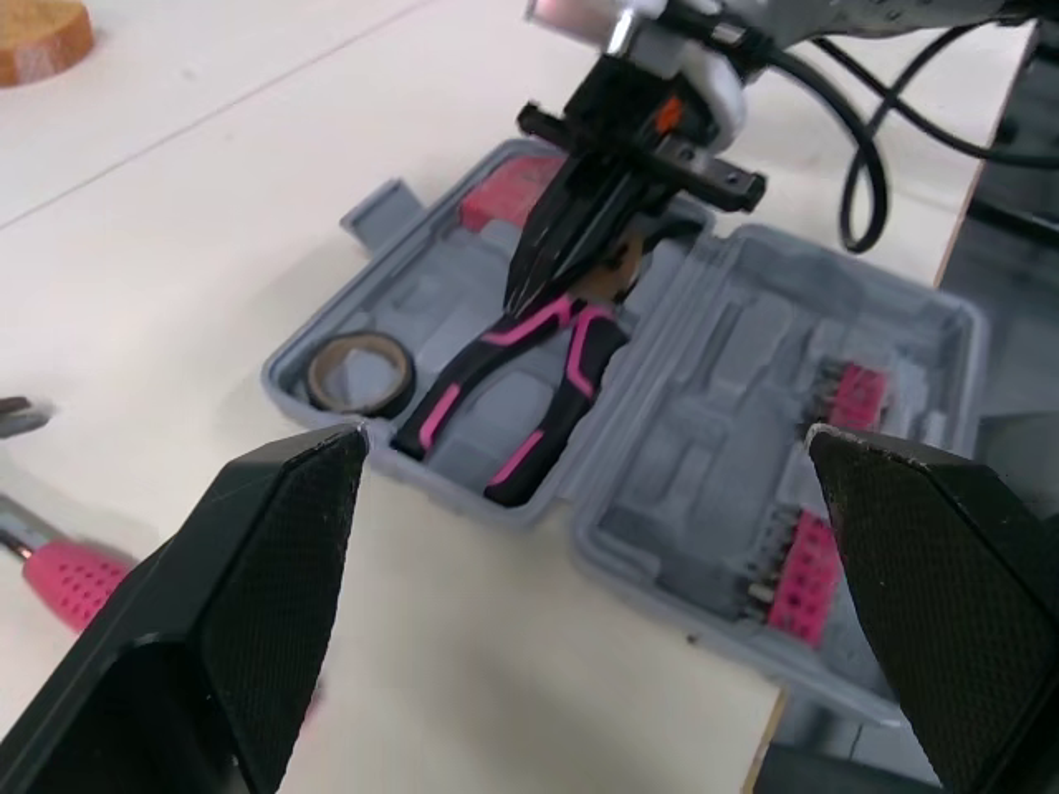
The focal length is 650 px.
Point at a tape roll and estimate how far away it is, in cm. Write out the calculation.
Position in the image: (333, 356)
Endpoints: (306, 374), (414, 374)
Apparent size = 414 - 306 = 108 px
Real size ≈ 4.2 cm
Distance from the camera = focal length × real size / apparent size = 650 × 4.2 / 108 = 25.3 cm
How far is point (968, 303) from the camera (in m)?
0.287
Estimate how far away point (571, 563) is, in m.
0.221
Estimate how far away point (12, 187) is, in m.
0.331
